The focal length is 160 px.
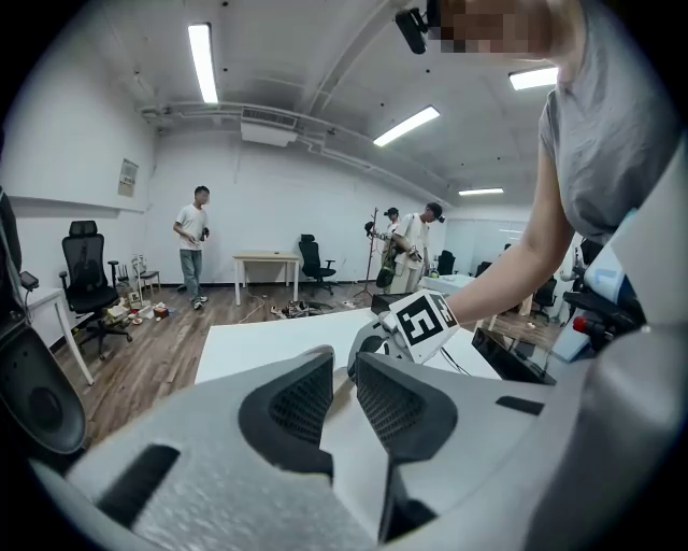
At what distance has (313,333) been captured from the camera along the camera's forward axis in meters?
0.522

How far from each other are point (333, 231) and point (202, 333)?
302.8 centimetres

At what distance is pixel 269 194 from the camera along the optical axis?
280.3cm

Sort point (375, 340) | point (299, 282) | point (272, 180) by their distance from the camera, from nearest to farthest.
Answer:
point (375, 340), point (272, 180), point (299, 282)

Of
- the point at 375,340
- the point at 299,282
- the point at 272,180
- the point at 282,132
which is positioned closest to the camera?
the point at 375,340

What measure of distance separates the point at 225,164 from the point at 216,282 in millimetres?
2287

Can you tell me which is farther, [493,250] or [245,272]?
[493,250]

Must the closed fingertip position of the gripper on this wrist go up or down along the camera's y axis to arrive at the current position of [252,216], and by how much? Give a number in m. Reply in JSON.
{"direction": "up", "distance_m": 1.163}

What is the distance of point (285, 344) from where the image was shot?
1.446 ft

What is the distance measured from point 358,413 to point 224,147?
13.116 ft

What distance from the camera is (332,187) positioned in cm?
332.2

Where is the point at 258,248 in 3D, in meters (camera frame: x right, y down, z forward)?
(-1.692, -0.526, 2.961)

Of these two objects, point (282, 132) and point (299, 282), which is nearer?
point (282, 132)

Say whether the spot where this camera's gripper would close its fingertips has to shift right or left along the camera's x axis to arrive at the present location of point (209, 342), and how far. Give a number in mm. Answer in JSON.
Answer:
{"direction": "left", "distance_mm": 387}

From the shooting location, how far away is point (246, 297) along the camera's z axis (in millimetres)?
2500

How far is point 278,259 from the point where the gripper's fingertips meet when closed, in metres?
2.421

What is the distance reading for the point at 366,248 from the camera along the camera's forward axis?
406.2 centimetres

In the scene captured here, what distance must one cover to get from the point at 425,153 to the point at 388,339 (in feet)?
16.219

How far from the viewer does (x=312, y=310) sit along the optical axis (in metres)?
2.278

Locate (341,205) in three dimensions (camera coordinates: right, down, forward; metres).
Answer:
(-0.071, -1.585, 3.514)

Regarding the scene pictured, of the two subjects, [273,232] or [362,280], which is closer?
[273,232]

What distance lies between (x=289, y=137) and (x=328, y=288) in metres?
2.948

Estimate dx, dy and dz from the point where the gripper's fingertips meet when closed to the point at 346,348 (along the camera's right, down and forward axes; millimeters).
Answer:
(-1, 169, 355)

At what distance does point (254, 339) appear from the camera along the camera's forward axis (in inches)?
16.98

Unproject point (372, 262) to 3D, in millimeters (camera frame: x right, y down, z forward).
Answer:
(722, -326, 4126)

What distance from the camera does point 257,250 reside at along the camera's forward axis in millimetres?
2958

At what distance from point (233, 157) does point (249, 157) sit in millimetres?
311
